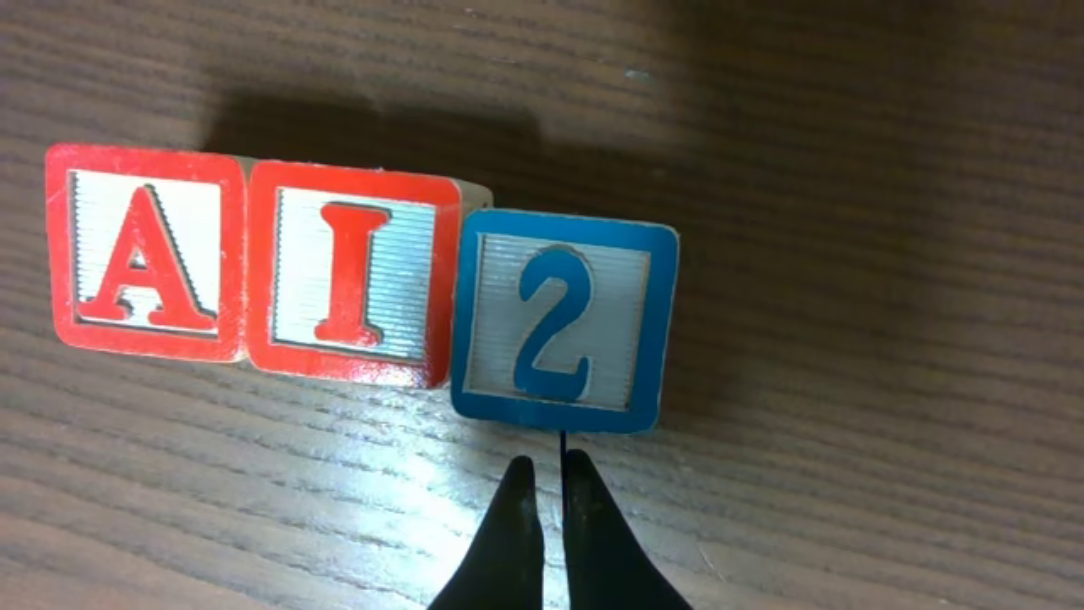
Does the block near (144, 205) fall inside the right half of the frame?
Options: no | yes
=> no
To carry something from the block near (144, 205) over to the blue-faced cube near (566, 277), which direction in the camera image does the arm travel, right or left?
Options: left | right
=> right
